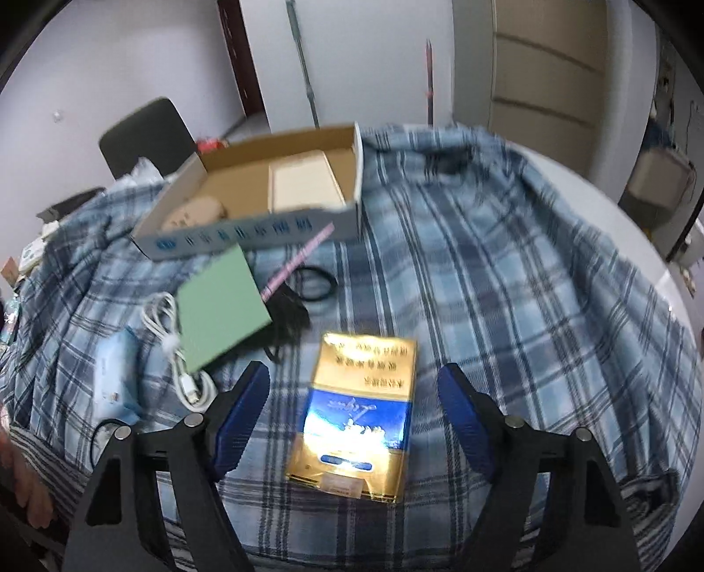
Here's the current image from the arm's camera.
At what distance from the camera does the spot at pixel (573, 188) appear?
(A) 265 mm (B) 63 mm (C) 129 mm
(A) 265 mm
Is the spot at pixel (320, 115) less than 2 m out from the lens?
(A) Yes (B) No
(A) Yes
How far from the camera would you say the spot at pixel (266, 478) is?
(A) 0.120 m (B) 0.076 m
(A) 0.120 m
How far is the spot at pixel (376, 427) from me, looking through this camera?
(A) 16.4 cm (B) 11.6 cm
(B) 11.6 cm
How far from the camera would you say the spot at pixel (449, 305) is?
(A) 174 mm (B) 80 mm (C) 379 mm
(A) 174 mm
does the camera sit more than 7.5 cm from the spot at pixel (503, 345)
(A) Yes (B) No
(A) Yes
